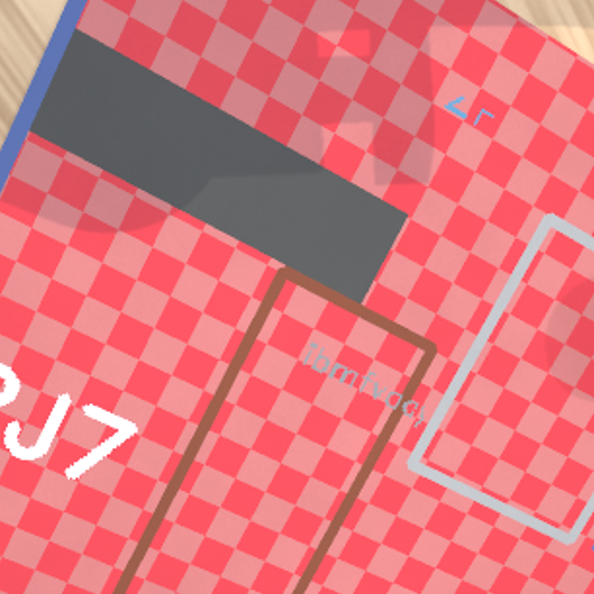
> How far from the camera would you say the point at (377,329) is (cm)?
I'd estimate 21.3cm.
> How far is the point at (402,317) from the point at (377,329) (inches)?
Estimated: 0.3in.
